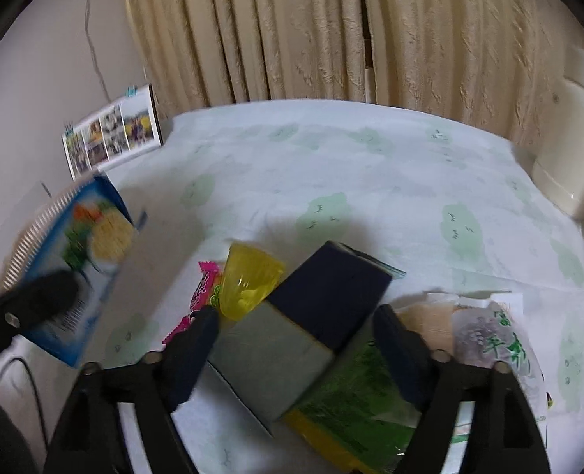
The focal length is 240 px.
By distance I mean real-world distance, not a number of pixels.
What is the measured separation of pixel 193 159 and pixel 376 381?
14.00 inches

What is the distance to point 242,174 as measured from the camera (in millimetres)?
270

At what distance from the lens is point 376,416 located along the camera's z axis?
0.270 feet

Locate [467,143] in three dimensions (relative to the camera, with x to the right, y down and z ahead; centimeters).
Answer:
(27.1, -14.8, 27.7)

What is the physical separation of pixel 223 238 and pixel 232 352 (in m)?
0.104

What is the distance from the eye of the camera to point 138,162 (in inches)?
15.15

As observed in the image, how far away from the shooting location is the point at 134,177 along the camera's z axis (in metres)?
0.334

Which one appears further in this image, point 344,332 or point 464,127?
point 464,127

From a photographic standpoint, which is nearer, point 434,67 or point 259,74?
point 434,67

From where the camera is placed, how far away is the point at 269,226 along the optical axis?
0.200 metres

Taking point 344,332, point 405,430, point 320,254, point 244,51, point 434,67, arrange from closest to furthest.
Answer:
1. point 405,430
2. point 344,332
3. point 320,254
4. point 434,67
5. point 244,51

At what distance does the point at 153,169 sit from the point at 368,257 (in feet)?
1.165

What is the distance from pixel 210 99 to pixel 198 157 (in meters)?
0.754

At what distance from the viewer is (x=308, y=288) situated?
5.22 inches

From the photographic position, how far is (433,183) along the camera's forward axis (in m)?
0.216

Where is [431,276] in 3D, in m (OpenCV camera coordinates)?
(0.096, 0.027, 0.144)

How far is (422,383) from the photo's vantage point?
0.059 metres

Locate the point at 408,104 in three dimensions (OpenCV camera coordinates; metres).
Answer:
(0.352, -0.410, 0.587)

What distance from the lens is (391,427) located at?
7.6 centimetres

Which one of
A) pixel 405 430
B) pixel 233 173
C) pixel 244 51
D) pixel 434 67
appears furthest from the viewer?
pixel 244 51

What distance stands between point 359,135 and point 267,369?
313 mm

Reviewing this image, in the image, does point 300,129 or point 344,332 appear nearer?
point 344,332

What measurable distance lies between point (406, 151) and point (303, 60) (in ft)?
2.248
